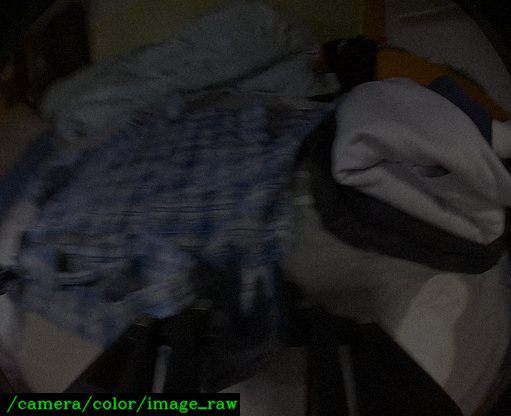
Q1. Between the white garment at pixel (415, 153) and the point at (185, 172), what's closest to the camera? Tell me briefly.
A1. That would be the white garment at pixel (415, 153).

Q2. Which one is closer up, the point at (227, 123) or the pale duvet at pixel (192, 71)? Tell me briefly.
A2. I'd say the point at (227, 123).

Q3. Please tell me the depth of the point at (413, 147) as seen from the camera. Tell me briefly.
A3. 11.6 cm or so.

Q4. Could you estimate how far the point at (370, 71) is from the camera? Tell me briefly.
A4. It's 50.0 cm away.

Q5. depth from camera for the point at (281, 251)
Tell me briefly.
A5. About 18.5 cm.

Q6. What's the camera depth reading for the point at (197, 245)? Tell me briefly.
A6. 20.0 cm, roughly.

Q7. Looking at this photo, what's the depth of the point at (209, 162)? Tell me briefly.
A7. Roughly 29.8 cm from the viewpoint.

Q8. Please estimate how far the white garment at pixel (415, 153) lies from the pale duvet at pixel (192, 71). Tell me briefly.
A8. My estimate is 63.0 cm.

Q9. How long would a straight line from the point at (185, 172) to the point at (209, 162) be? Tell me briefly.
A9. ~4.0 cm

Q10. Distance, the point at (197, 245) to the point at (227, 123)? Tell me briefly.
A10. Roughly 29.7 cm in a straight line.

